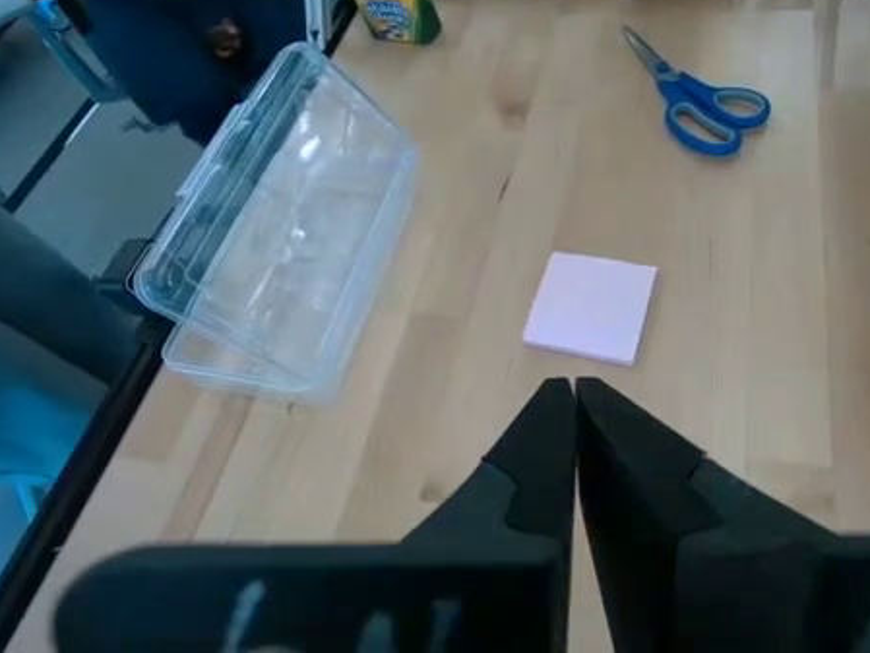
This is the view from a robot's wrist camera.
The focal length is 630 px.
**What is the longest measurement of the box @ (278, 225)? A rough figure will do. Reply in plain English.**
Based on the photo, the length of the box @ (278, 225) is estimated at 24 centimetres.

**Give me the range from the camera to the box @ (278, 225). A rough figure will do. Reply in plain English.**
In this image, the depth of the box @ (278, 225) is roughly 41 centimetres.

